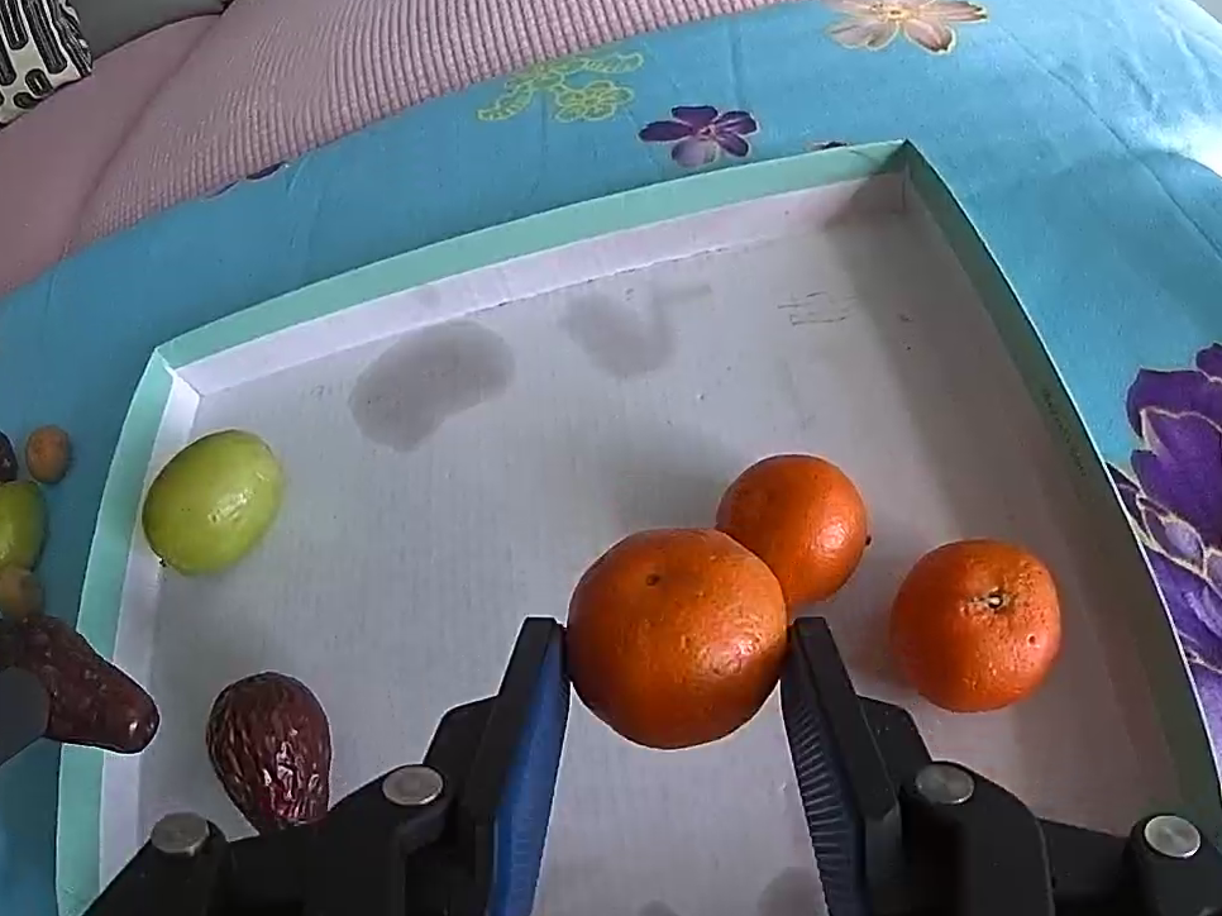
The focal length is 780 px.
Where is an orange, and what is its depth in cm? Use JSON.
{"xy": [673, 624], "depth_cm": 10.7}
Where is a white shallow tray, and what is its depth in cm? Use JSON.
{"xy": [477, 413], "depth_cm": 24.2}
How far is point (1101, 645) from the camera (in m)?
0.165
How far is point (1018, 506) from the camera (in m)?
0.191
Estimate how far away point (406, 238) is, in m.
0.303
